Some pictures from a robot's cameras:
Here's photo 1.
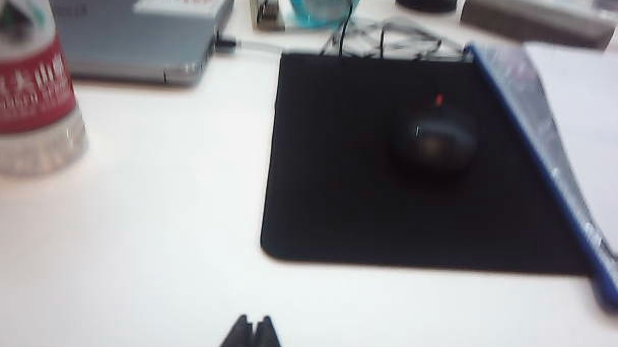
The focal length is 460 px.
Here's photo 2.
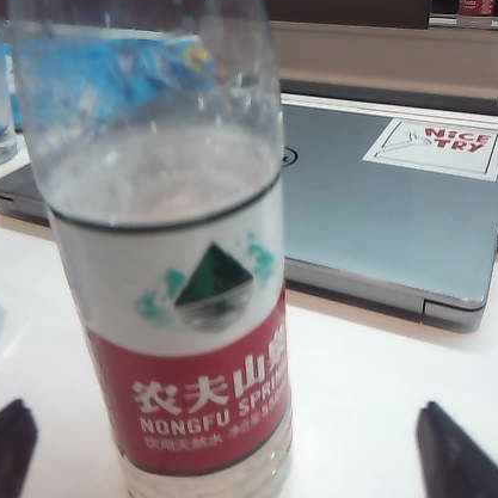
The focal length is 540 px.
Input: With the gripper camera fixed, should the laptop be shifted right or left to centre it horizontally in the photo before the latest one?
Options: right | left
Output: right
